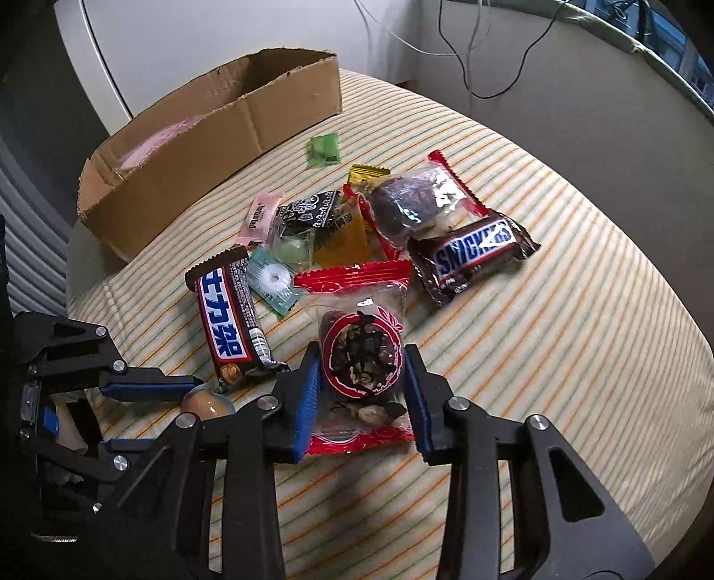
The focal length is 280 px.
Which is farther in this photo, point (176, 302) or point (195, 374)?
point (176, 302)

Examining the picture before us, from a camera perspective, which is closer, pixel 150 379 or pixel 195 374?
pixel 150 379

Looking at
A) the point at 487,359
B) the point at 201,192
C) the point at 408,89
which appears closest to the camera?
the point at 487,359

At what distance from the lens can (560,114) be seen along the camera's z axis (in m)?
0.346

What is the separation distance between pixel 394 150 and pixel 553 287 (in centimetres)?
15.6

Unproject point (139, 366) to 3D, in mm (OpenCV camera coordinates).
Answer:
(-141, 54, 129)

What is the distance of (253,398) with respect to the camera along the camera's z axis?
0.121 meters

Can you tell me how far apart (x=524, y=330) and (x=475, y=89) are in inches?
22.87

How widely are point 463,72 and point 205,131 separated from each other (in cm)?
55.0

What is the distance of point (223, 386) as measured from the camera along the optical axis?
0.112 m

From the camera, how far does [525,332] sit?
5.08 inches

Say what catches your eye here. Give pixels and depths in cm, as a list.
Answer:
- dark date snack (362, 352): 10.1 cm
- green sweet (324, 150): 20.4 cm
- pink sweet (260, 218): 17.3 cm

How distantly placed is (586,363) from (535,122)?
526 mm

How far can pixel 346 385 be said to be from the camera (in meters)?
0.098

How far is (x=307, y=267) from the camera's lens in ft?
0.494

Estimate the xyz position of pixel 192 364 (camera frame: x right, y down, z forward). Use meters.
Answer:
(-0.094, 0.046, 0.130)

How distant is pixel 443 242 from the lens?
13.5 centimetres

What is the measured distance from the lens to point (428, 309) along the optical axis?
0.460 feet
